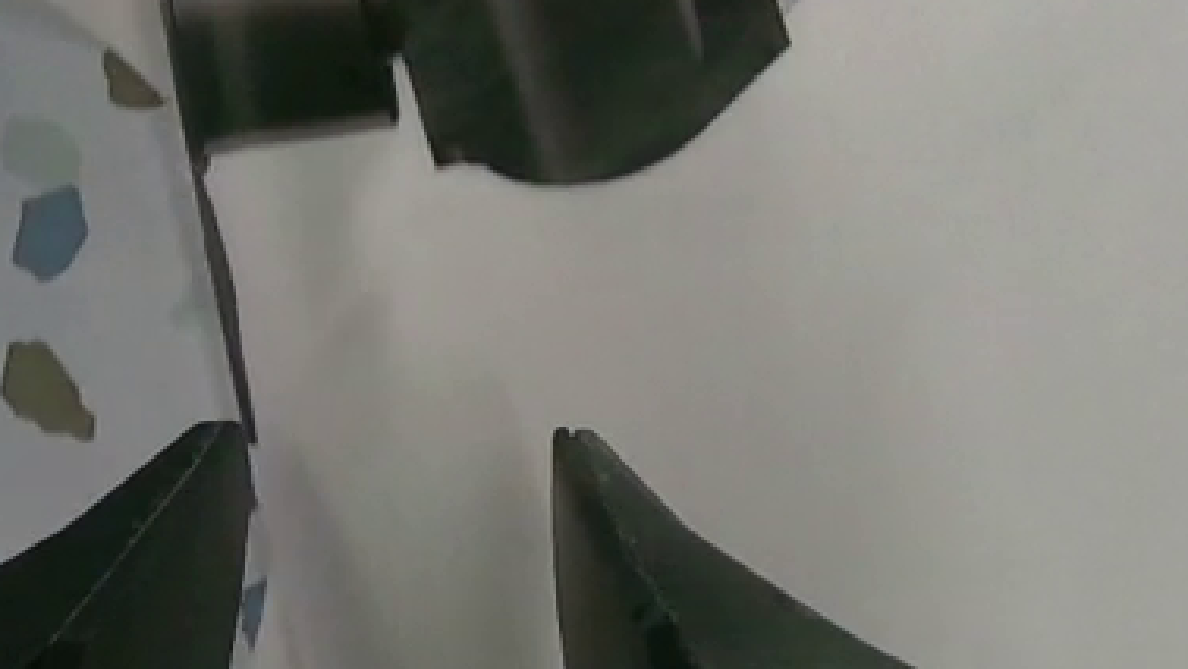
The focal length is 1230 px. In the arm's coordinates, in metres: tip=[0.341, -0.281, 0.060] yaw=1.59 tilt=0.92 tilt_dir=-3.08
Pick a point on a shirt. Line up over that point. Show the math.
Shirt: pixel (1073, 277)
Spot straight below the gripper: (413, 437)
Gap right in the picture ≈ 0.093 m
Gap up in the picture ≈ 0.023 m
Picture right, in the arm's axes = (cos(yaw), sin(yaw)) = (cos(1.59), sin(1.59)) = (-0.019, 1.000)
Picture up, in the arm's axes = (-sin(yaw), cos(yaw)) = (-1.000, -0.019)
Move = gap right × picture right + gap up × picture up = 0.093 × (-0.019, 1.000) + 0.023 × (-1.000, -0.019) = (-0.025, 0.093) m
New position = tip + move = (0.341, -0.281) + (-0.025, 0.093) = (0.316, -0.188) m
Distance to move = √((-0.025)² + 0.093²) = 0.096 m
Lined up to begin with (within 0.02 m)? 0.096 ≥ 0.02, so no
